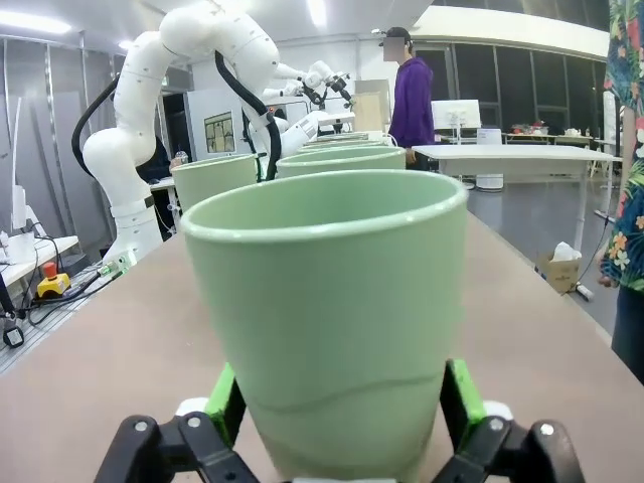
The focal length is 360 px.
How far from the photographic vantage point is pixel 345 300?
0.218ft

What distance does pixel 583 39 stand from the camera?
4525 millimetres

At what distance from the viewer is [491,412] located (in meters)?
0.092

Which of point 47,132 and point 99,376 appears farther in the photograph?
point 47,132

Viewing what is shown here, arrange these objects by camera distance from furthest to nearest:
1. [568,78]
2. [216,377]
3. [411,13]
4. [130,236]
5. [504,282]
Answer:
[568,78], [411,13], [130,236], [504,282], [216,377]

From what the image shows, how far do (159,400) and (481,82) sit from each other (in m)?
6.570

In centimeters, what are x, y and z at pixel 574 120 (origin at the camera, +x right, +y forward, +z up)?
(467.2, 523.7, 249.8)

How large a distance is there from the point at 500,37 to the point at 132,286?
671.5 cm

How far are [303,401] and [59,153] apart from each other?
4.845m

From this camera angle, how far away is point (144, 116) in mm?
794

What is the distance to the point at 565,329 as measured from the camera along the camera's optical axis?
0.274m

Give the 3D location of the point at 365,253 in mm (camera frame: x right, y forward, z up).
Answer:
(8, 64, 0)

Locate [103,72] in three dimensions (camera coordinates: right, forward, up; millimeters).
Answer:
(-3289, 4201, 2714)

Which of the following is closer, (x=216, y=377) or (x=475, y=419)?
(x=475, y=419)

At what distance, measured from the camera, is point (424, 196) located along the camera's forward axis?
0.115m

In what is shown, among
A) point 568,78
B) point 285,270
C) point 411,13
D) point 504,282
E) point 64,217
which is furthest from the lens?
point 568,78

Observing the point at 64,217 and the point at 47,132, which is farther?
the point at 64,217

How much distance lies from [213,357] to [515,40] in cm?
687.4

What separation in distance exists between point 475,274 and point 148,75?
0.829m

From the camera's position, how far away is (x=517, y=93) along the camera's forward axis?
5.269m

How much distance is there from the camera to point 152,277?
0.510m

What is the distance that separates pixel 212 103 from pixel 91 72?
246.4 cm

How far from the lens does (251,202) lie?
120mm
